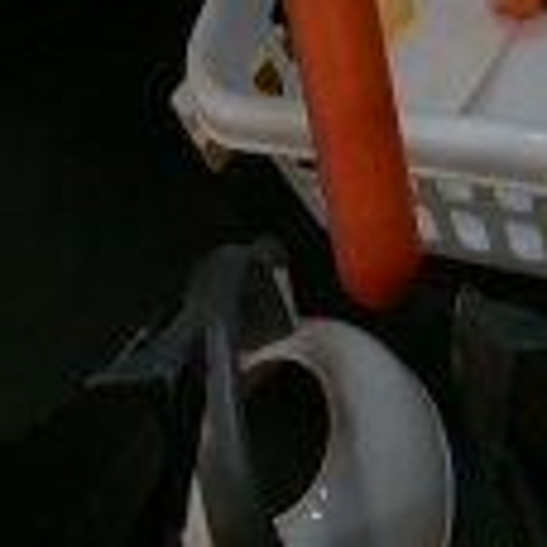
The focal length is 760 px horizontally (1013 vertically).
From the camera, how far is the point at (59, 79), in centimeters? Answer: Around 59.4 cm.
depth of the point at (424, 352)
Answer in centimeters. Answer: Around 36.3 cm.
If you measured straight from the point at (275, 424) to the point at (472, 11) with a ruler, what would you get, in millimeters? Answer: Around 215 mm.
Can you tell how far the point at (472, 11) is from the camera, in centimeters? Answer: Around 43.4 cm.
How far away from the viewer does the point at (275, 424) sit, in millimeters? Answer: Around 370 mm.
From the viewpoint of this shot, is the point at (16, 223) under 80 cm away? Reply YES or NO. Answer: YES.
